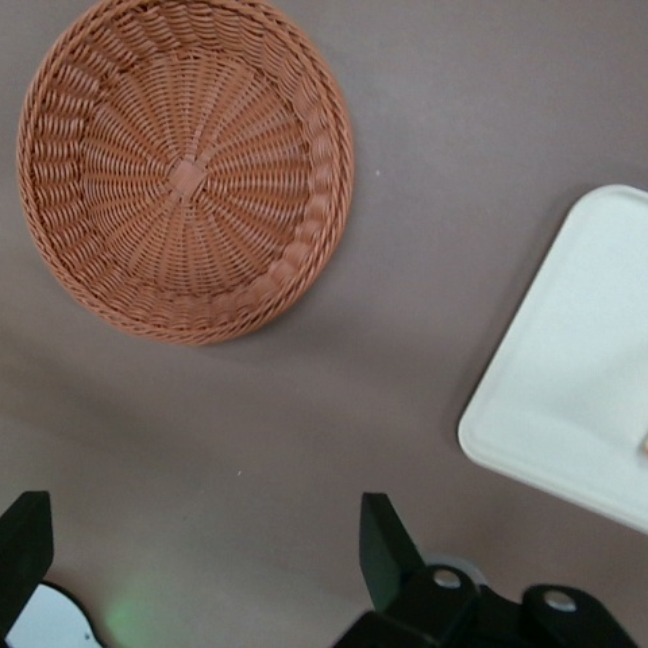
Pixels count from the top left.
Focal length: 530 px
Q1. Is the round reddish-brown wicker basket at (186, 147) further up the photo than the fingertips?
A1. Yes.

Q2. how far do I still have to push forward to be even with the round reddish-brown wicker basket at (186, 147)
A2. 34.4 cm in the pointing direction.

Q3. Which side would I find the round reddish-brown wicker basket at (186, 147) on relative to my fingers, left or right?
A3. Left for the round reddish-brown wicker basket at (186, 147).

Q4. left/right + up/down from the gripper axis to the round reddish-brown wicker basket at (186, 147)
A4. Go 4.3 cm to the left and 16.4 cm up.

